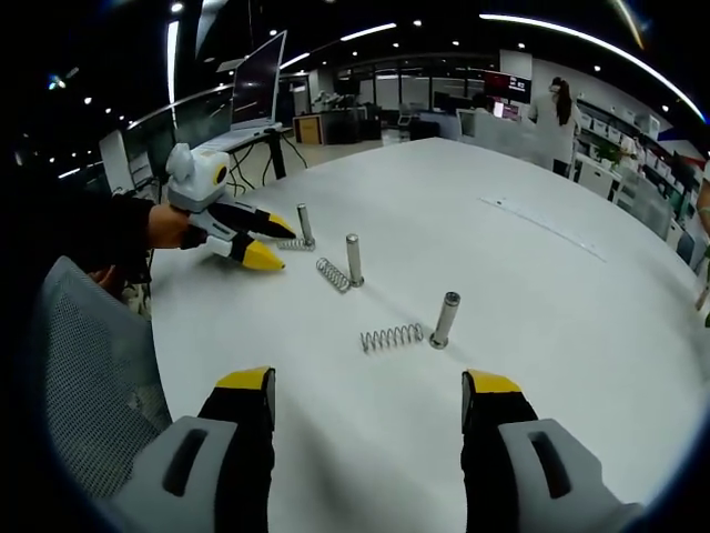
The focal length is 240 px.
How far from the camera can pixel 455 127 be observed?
3.598 metres

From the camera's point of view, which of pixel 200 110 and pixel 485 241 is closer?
pixel 485 241

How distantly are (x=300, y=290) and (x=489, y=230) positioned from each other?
287mm

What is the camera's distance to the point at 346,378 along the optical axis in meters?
0.175

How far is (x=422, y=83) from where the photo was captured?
4.128m

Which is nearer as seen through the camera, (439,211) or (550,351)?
(550,351)

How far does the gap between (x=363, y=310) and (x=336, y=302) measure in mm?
29

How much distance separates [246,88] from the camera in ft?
1.450

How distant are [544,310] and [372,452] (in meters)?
0.224

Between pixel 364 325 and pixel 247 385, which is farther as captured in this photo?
pixel 364 325

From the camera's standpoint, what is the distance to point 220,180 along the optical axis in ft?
0.769

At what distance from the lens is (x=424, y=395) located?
0.518 ft

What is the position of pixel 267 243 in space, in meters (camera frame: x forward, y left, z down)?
(0.329, 0.143, -0.042)

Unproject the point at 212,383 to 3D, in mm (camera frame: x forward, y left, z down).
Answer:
(166, 140, 103)

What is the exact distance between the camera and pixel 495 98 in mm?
2090

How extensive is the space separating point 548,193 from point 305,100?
6223mm

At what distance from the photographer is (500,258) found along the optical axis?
0.896 ft

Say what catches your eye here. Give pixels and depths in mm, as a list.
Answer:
- monitor (261,83): 390 mm
